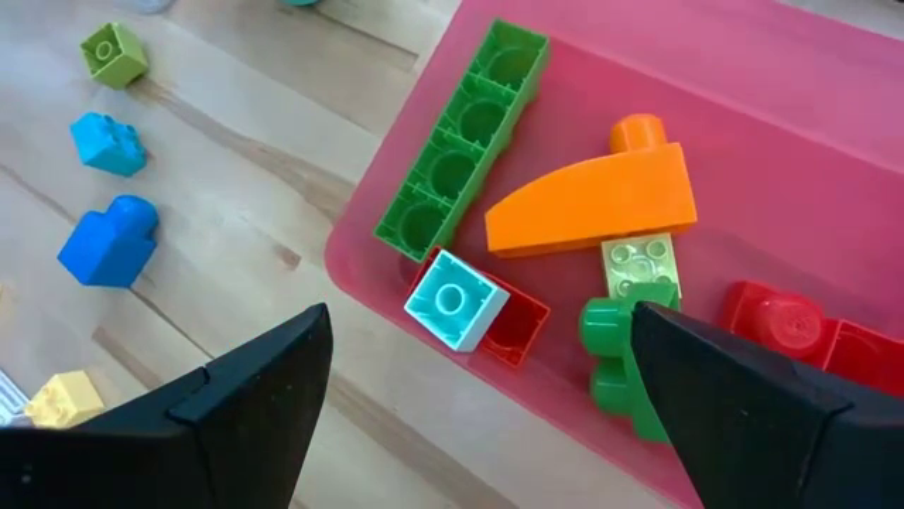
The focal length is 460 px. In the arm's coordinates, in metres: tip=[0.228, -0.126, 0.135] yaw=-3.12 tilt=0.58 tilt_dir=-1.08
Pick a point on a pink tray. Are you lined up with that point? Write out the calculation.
Pink tray: pixel (848, 170)
Going straight down, the gripper lands at: (540, 327)
Gap right in the image ≈ 0.147 m
Gap up in the image ≈ 0.076 m
Image right, in the arm's axes = (cos(yaw), sin(yaw)) = (cos(-3.12), sin(-3.12)) = (-1.000, -0.022)
Image up, in the arm's axes = (-sin(yaw), cos(yaw)) = (0.022, -1.000)
Move = gap right × image right + gap up × image up = 0.147 × (-1.000, -0.022) + 0.076 × (0.022, -1.000) = (-0.145, -0.079) m
Target = tip + move = (0.228, -0.126) + (-0.145, -0.079) = (0.083, -0.205) m
Distance to move = √((-0.145)² + (-0.079)²) = 0.165 m
Lined up (within 0.02 m)? 0.165 ≥ 0.02, so no
